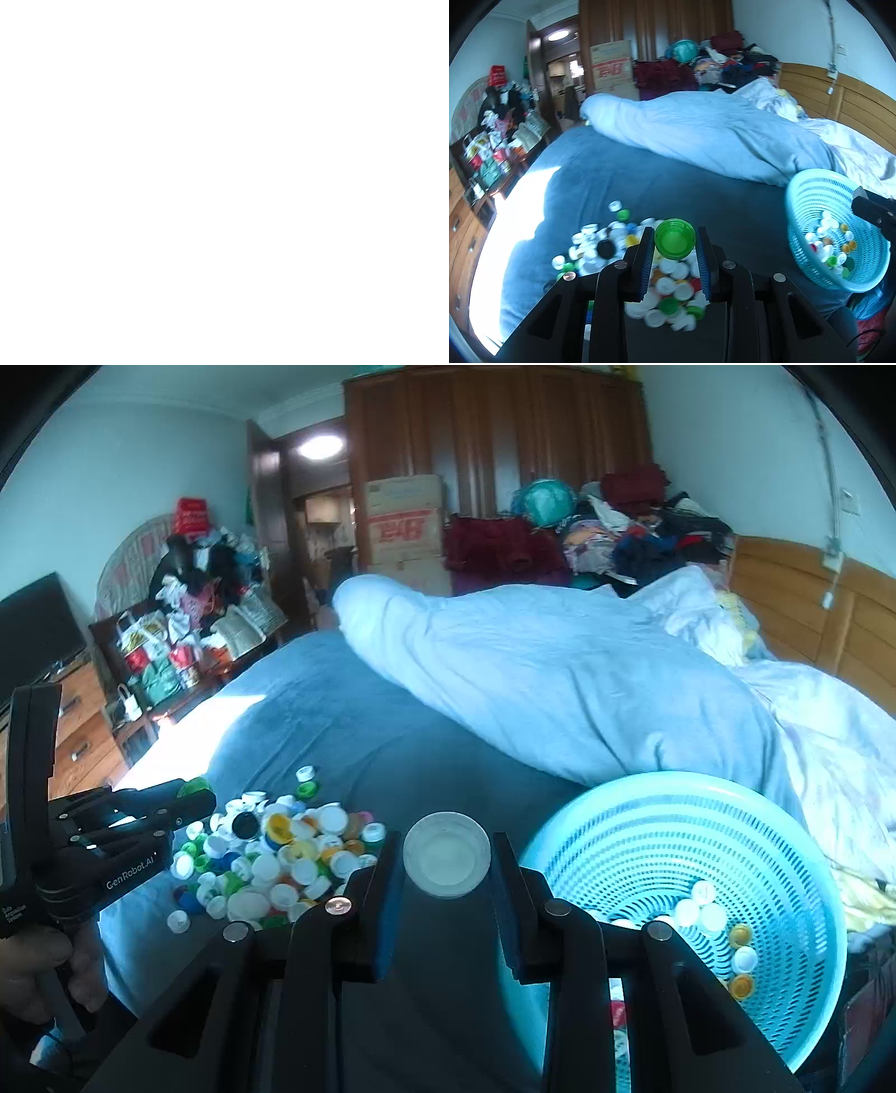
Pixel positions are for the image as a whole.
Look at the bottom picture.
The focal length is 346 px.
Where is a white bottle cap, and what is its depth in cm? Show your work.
Pixel: (447, 860)
Edges: (447, 811), (447, 899)
Span in the image = 899 - 811 = 88 px
Real span ≈ 2.9 cm
Depth = focal length · real span / span in the image = 346 · 2.9 / 88 = 11.4 cm
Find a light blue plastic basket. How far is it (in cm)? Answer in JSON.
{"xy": [723, 813], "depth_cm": 29.1}
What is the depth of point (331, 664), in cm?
101.8
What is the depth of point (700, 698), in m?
0.452
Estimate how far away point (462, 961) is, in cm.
29.5
